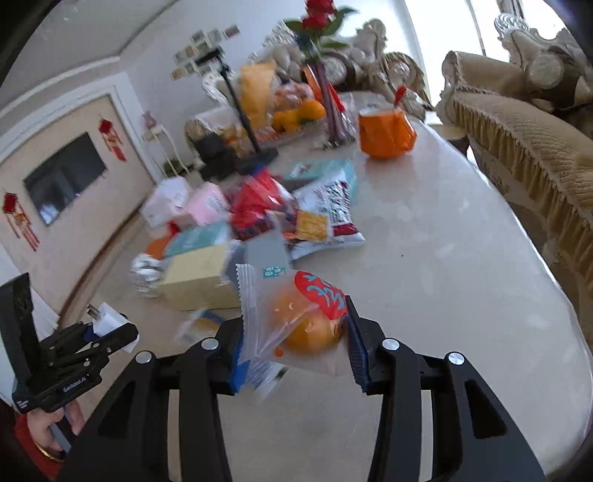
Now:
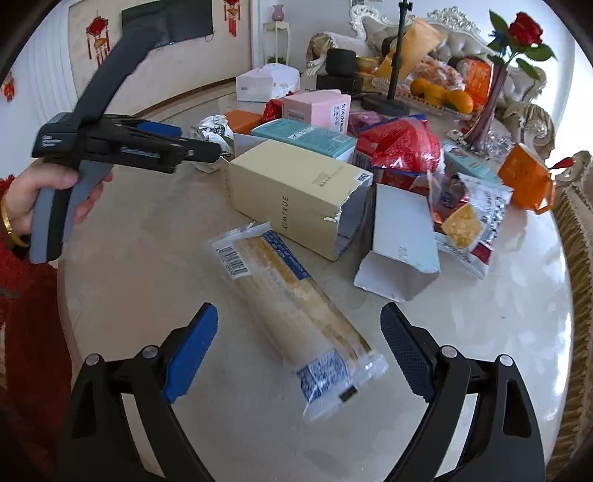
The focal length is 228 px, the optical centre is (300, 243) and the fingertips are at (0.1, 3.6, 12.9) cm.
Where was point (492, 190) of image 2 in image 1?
[320, 185]
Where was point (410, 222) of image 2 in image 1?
[268, 252]
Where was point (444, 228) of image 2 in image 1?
[301, 238]
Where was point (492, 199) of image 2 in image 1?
[322, 191]
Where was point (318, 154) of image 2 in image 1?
[202, 248]
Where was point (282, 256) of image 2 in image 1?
[211, 320]
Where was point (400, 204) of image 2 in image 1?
[260, 245]
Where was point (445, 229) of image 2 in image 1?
[302, 237]
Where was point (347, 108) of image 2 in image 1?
[218, 193]
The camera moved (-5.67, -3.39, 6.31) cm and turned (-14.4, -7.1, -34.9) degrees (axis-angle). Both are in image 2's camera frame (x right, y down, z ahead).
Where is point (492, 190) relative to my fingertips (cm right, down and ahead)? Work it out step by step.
In image 1: (320, 185)
Lens distortion: too large to triangulate
Depth ≈ 12.0 cm
Right of the camera ≈ 14.1 cm
Down from the camera ≈ -3.9 cm
From the fingertips = (right, down, depth) - fingertips = (14.1, -3.9, 12.0) - (0.1, 3.6, 12.9) = (14.0, -7.5, -0.9) cm
If I closed now, would that point be between the fingertips? no
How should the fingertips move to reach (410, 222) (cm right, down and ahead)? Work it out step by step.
In image 1: (268, 252)
Lens distortion: too large to triangulate
Depth ≈ 12.1 cm
Right of the camera ≈ 6.4 cm
Down from the camera ≈ -1.2 cm
From the fingertips = (right, down, depth) - fingertips = (6.4, -1.2, 12.1) - (0.1, 3.6, 12.9) = (6.3, -4.8, -0.8) cm
If I closed now, would that point be between the fingertips? no
